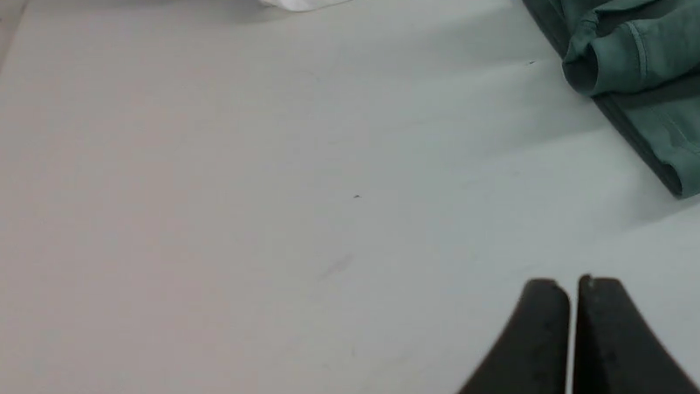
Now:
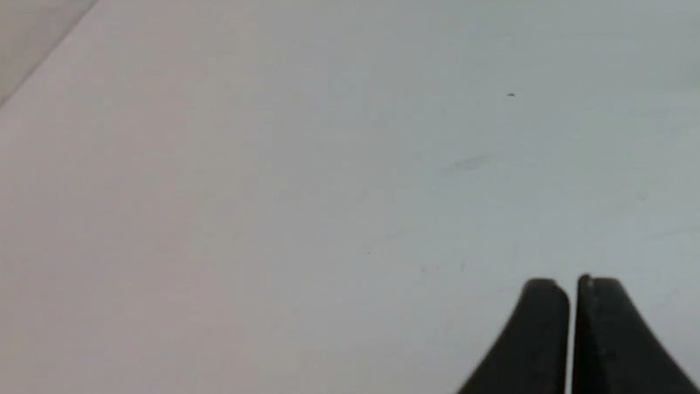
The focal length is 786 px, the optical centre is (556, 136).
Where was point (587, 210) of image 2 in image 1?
[436, 280]
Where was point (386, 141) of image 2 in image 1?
[263, 264]
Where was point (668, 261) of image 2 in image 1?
[501, 304]
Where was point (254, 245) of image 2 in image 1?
[182, 383]
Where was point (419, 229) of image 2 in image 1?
[311, 332]
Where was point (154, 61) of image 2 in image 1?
[35, 241]
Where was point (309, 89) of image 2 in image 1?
[184, 233]
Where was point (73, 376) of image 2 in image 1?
out of view
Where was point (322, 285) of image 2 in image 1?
out of view
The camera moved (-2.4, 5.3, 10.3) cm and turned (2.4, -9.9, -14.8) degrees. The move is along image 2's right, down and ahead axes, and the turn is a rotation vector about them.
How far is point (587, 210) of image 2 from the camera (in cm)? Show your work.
Same point in image 1: (436, 280)
Lens distortion: small
Without the rotation = (436, 280) rotated by (-2.4, 9.9, 14.8) degrees = (534, 294)
Parallax in y = 294 − 210 = 84 px
Pixels from centre = 294 − 136 = 158 px
Depth = (focal length × move down − pixels from centre × move ahead) ÷ parallax = (786 × 5.3 − 158 × 10.3) ÷ 84 = (4165.8 − 1627.4) ÷ 84 = 2538.4 ÷ 84 = 30.2 cm
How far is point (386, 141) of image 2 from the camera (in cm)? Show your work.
Same point in image 1: (263, 264)
Lens distortion: small
Without the rotation = (263, 264) rotated by (-2.4, 9.9, 14.8) degrees = (382, 232)
Parallax in y = 232 − 141 = 91 px
Pixels from centre = 232 − 136 = 96 px
Depth = (focal length × move down − pixels from centre × move ahead) ÷ parallax = (786 × 5.3 − 96 × 10.3) ÷ 91 = (4165.8 − 988.8) ÷ 91 = 3177 ÷ 91 = 34.9 cm
